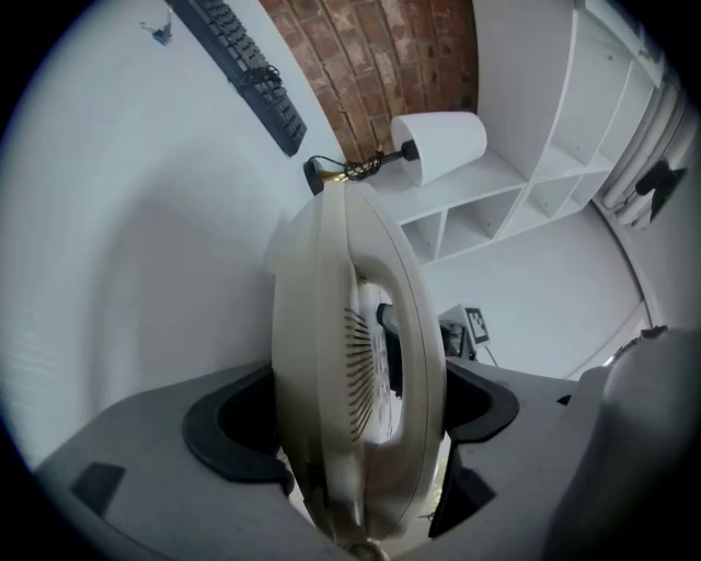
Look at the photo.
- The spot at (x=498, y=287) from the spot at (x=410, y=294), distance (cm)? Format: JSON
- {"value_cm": 101.5}
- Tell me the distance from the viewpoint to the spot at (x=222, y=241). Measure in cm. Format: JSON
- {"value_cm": 10.0}
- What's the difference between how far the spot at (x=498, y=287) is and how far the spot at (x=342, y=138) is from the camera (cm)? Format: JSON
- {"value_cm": 33.8}
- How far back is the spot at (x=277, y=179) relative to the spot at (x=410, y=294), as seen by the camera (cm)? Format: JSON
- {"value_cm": 11.9}
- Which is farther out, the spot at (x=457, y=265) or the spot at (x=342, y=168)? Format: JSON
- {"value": "spot at (x=457, y=265)"}
